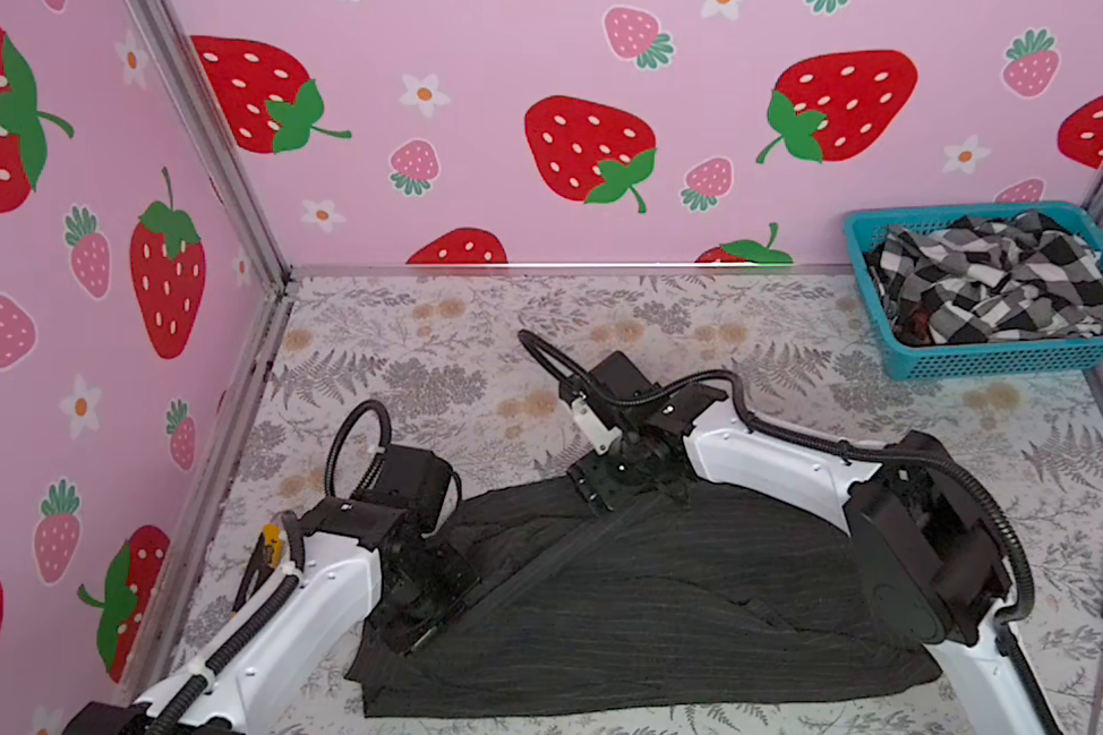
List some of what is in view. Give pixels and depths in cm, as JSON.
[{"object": "teal plastic basket", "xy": [863, 228], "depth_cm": 115.8}, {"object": "black white checkered shirt", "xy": [946, 283], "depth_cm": 107.9}]
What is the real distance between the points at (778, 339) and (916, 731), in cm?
52.0
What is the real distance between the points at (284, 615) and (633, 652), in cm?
44.5
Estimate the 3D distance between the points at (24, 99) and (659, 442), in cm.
67.0
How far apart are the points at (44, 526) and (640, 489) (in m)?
0.576
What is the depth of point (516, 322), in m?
1.173
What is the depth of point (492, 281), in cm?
123.1
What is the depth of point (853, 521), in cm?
56.9
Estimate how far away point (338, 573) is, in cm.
56.4
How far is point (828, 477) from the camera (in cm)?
60.4
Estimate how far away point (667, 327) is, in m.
1.170
